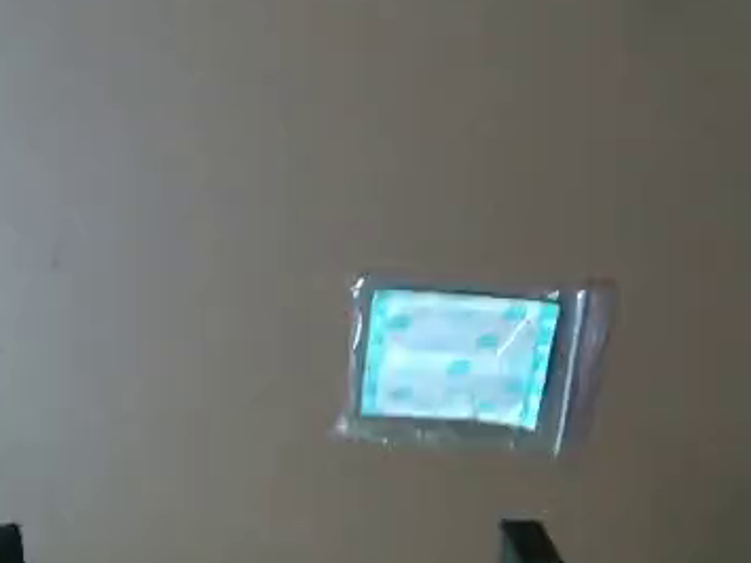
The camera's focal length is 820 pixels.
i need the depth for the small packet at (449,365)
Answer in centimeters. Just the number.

40.7

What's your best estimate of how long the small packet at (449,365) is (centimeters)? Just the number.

12.4

